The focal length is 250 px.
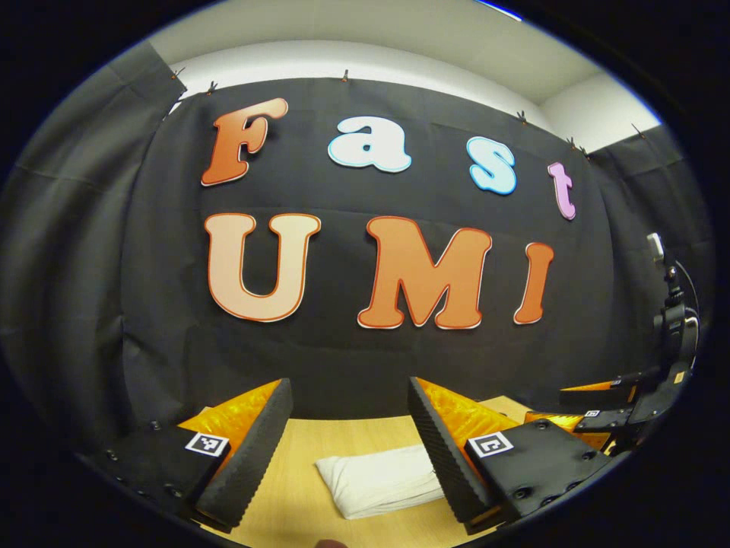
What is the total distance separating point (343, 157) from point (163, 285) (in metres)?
0.527

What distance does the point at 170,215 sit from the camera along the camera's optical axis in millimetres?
405

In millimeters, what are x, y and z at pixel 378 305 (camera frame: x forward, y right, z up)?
(513, 29, -76)

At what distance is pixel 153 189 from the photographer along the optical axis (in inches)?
14.74

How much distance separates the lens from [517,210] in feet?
1.650

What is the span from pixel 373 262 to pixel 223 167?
41.5cm

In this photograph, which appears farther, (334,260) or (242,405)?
(334,260)

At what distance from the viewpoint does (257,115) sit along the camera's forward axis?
16.58 inches

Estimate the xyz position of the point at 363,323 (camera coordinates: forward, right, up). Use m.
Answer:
(0.518, -0.002, -0.123)

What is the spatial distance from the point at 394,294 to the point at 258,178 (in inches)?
16.04

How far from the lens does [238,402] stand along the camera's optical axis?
0.326ft

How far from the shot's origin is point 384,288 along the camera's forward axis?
50.8 cm

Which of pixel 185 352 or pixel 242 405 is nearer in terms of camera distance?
pixel 242 405

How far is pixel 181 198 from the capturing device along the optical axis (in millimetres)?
407

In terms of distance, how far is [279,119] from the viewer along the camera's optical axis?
17.25 inches

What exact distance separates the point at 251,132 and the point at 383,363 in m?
0.690

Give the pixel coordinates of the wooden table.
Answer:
(306, 517)

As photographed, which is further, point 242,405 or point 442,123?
point 442,123
